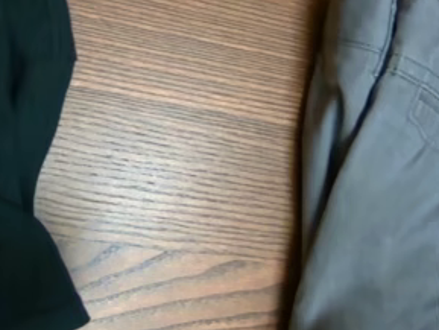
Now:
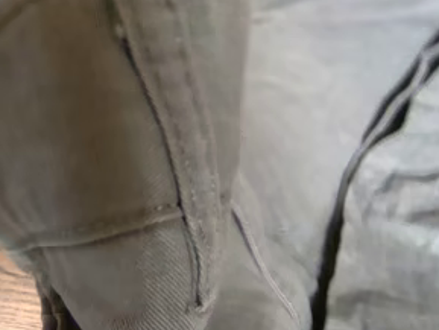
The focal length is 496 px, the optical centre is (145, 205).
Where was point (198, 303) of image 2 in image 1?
moved
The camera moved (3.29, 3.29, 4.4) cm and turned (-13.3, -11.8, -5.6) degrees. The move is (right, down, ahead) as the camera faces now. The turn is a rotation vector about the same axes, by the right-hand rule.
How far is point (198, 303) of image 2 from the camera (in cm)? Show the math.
In image 1: it moved, so can't triangulate
Depth by eye ≈ 8.4 cm
